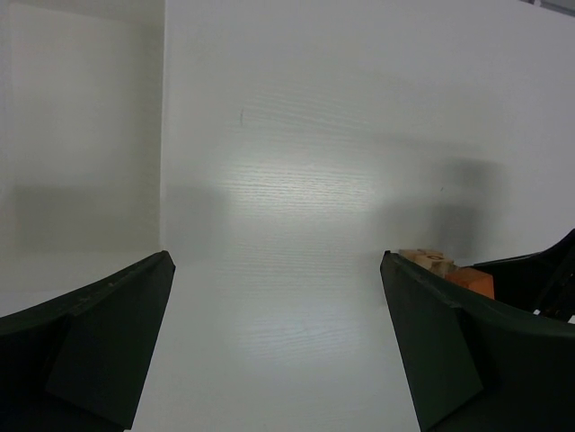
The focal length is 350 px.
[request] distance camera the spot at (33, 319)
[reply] 8.0 cm
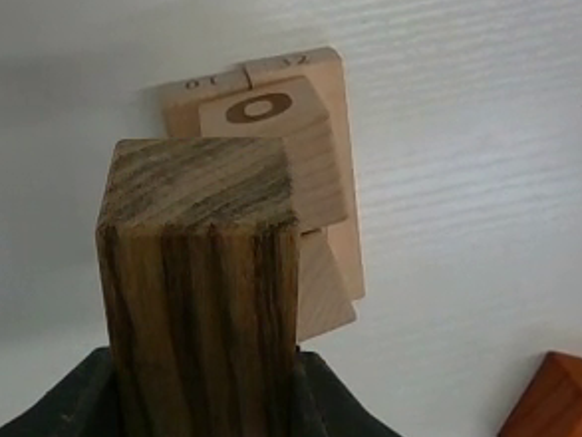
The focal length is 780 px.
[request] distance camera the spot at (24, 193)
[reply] 22.2 cm
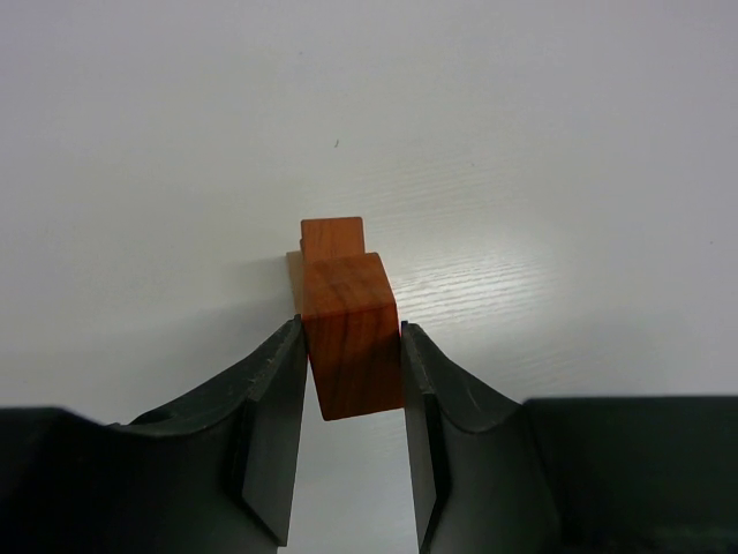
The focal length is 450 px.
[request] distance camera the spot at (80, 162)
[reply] 30.2 cm
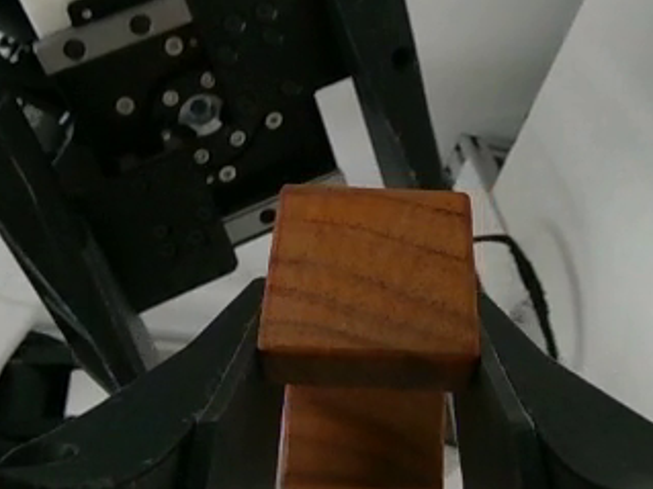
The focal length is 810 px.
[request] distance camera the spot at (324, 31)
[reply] 24.7 cm
